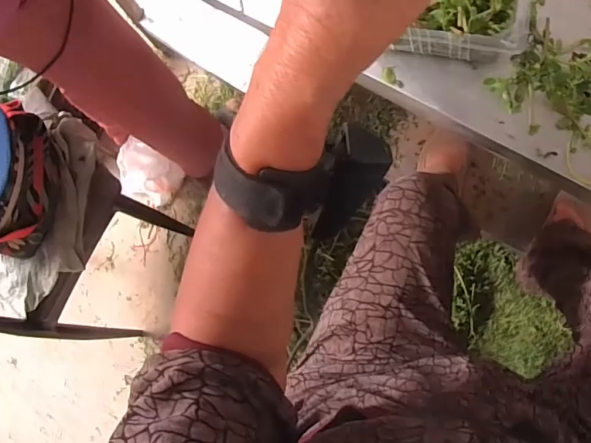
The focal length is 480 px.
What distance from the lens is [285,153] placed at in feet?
0.682

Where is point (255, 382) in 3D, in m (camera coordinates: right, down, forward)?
(-0.028, 0.089, 0.258)

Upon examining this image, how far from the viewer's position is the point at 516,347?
0.888m

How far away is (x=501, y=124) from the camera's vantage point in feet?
0.936

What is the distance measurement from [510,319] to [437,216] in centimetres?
58.2

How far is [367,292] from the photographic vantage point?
0.458m

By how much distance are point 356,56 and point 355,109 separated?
2.616 ft

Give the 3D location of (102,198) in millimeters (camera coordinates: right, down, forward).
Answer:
(-351, -27, 804)

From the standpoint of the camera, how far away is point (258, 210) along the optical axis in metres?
0.220

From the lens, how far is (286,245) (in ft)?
0.860

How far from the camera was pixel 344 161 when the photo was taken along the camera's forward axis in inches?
9.84

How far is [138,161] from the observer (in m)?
1.158

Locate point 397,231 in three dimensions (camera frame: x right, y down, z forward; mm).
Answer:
(99, 10, 457)

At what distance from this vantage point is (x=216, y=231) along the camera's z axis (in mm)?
241
